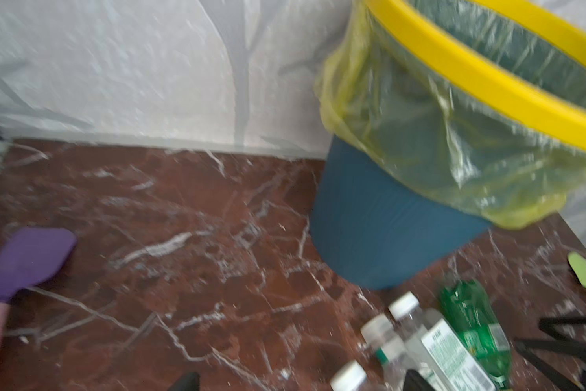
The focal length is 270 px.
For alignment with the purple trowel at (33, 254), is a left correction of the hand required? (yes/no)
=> yes
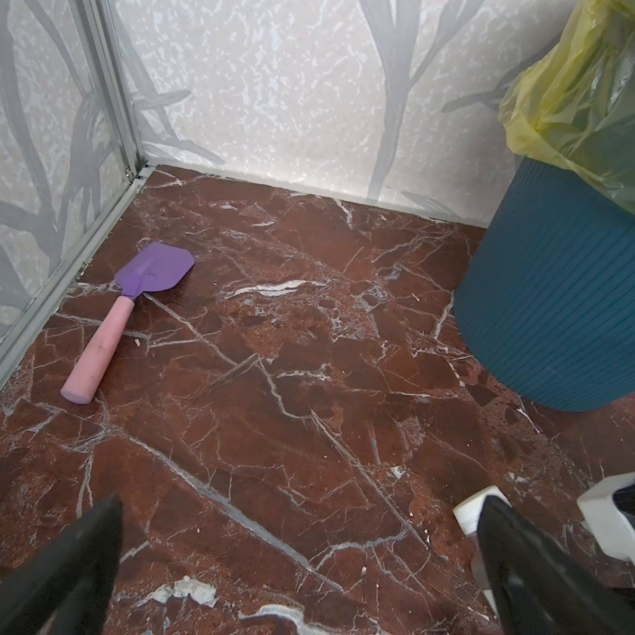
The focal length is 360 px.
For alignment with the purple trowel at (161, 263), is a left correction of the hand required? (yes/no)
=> yes
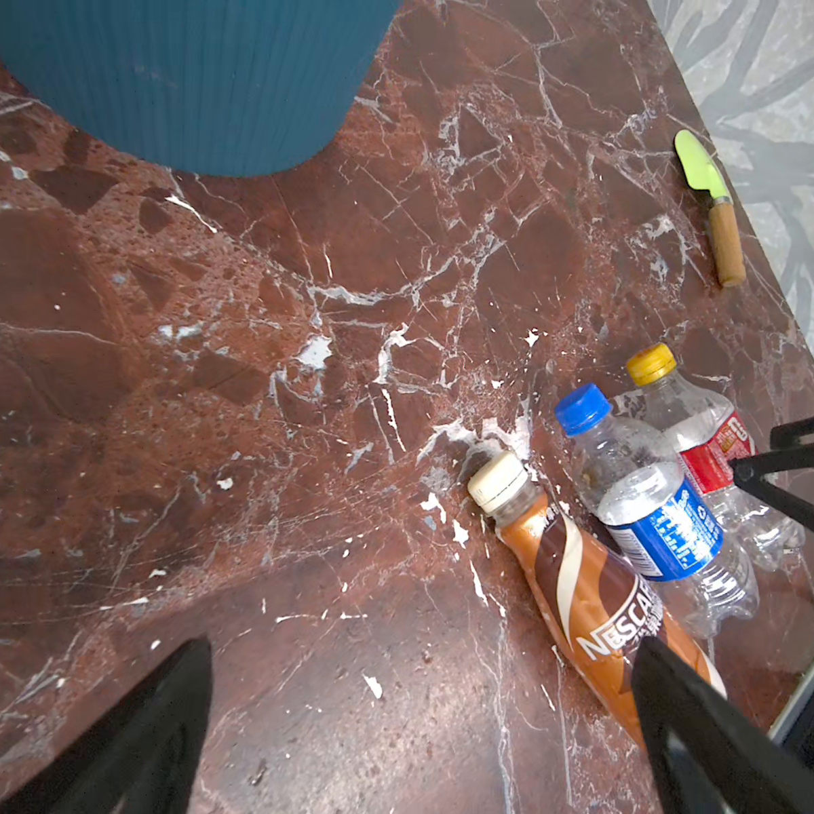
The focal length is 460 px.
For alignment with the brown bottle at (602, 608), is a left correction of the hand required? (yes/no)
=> no
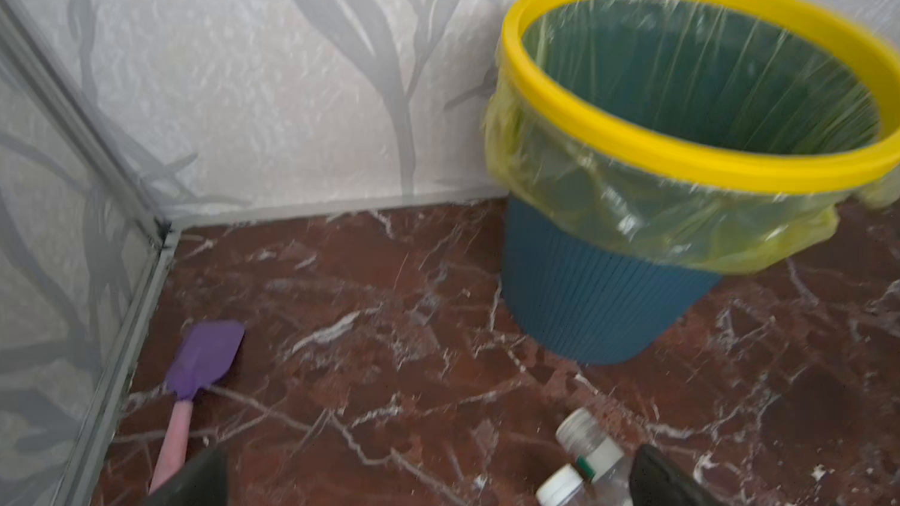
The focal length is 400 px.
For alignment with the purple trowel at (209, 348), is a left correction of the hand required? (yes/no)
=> yes
